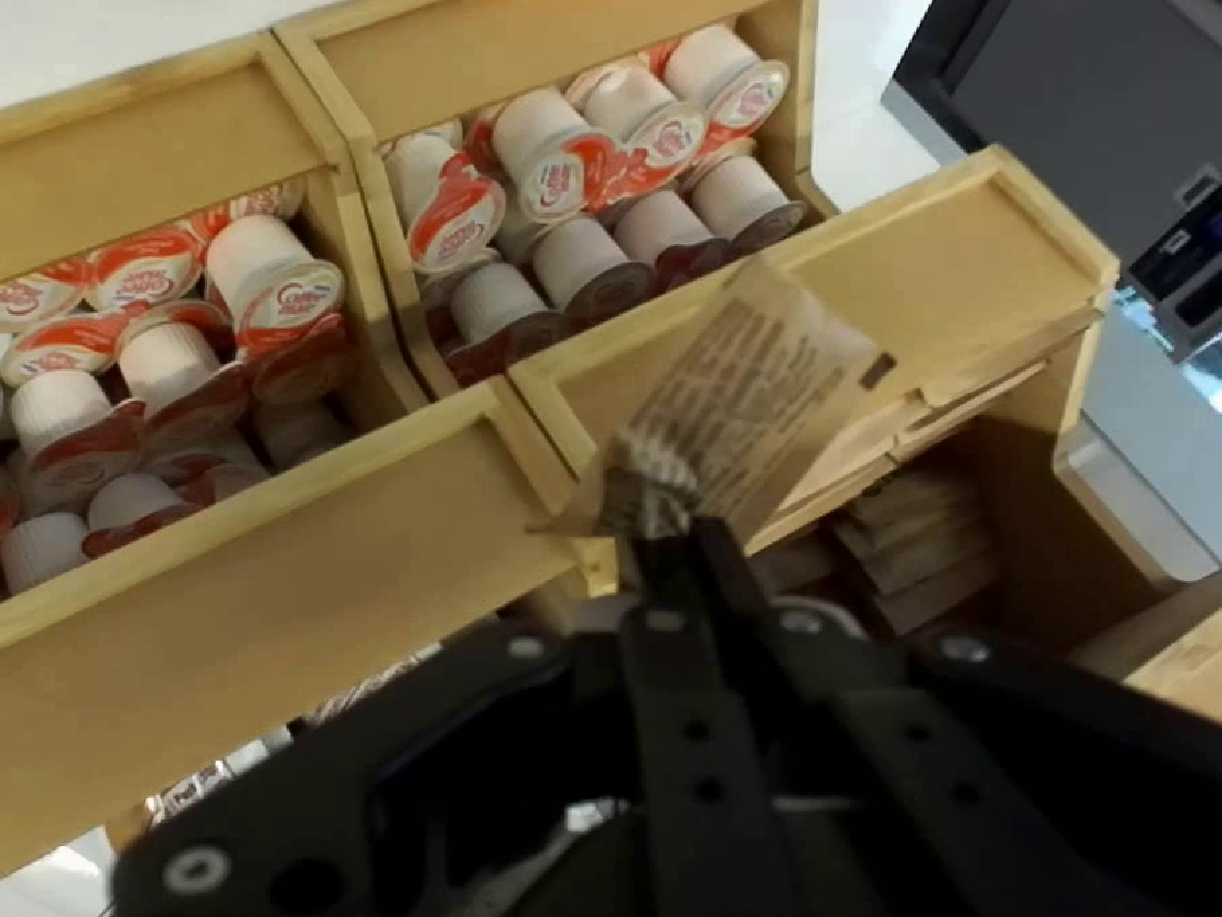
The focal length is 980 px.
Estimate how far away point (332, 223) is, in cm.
27.6
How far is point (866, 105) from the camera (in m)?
0.501
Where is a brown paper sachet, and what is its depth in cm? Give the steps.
Position in the image: (745, 376)
Edges: (645, 538), (825, 307)
Span in the image = √((825 - 645)² + (538 - 307)²) = 293 px
True span ≈ 4.5 cm
Distance from the camera = focal length × true span / span in the image = 980 × 4.5 / 293 = 15.1 cm
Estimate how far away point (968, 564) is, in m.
0.320
